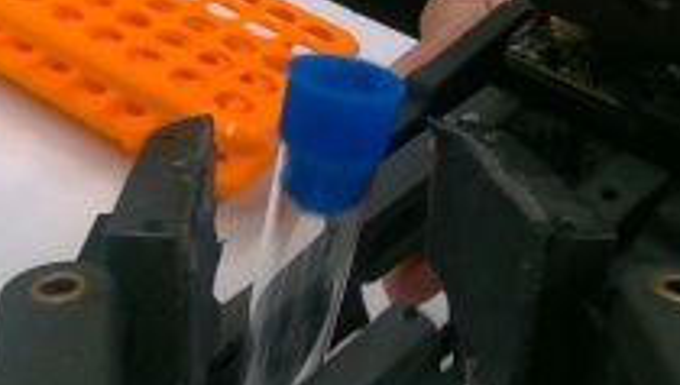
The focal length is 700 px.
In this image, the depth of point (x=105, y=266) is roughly 0.074 m.
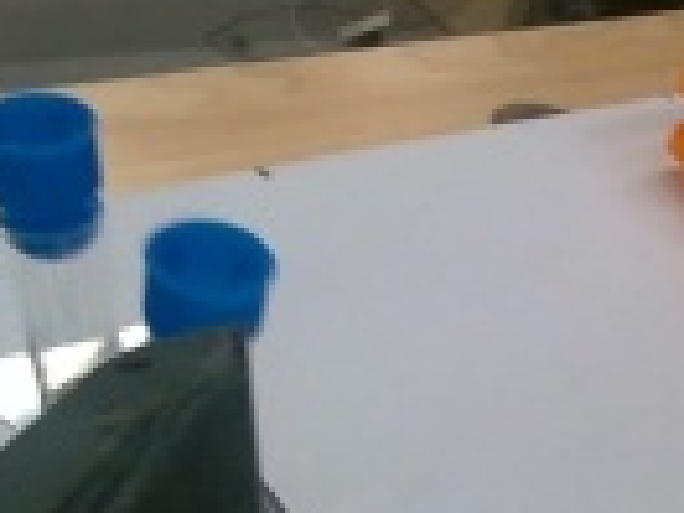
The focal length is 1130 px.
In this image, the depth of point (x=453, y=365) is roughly 0.327 m.
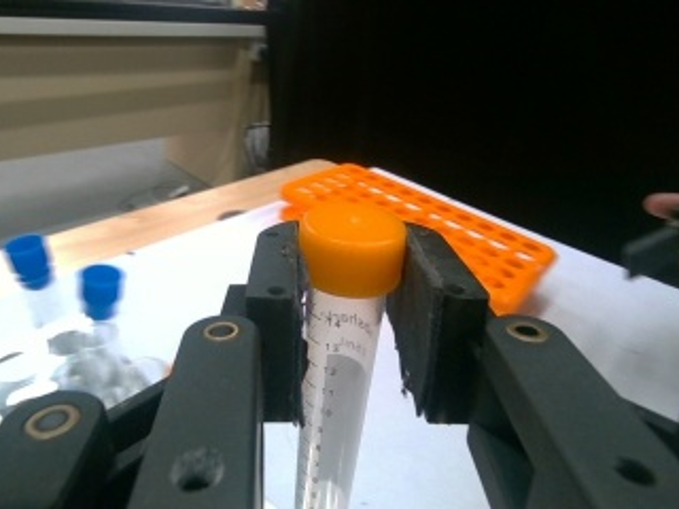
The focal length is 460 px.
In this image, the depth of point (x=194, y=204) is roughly 0.536 m.
